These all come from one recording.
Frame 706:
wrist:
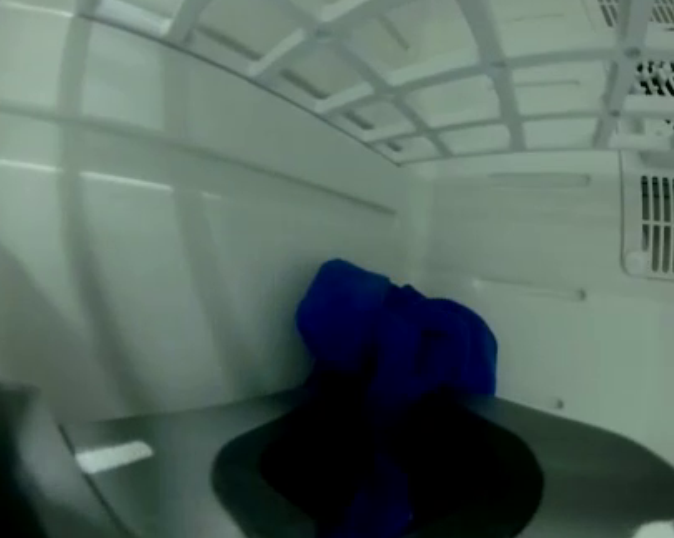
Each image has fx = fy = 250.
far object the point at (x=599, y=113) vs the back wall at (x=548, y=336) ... The back wall at (x=548, y=336).
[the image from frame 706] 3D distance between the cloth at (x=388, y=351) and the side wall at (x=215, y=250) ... 0.067 m.
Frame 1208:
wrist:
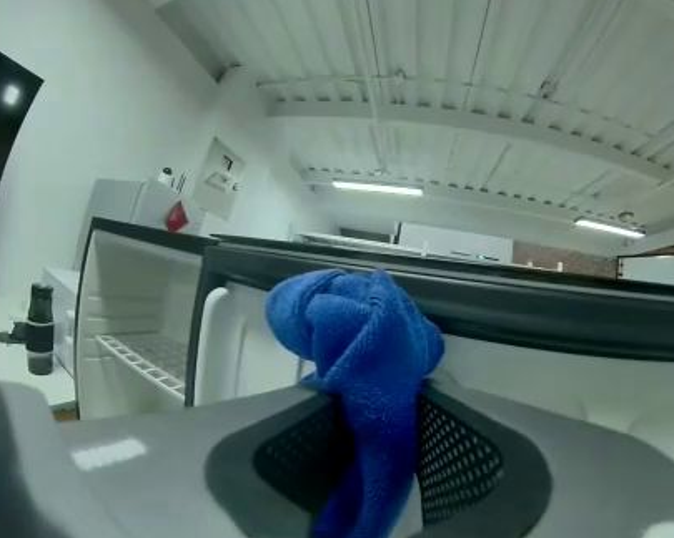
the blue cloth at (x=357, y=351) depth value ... 0.083 m.
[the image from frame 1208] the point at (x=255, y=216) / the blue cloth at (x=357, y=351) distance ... 2.871 m.
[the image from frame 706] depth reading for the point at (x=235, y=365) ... 0.084 m.
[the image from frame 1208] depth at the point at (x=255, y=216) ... 2.740 m.
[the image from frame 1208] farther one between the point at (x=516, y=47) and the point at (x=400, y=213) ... The point at (x=400, y=213).
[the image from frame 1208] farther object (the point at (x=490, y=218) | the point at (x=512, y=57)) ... The point at (x=490, y=218).
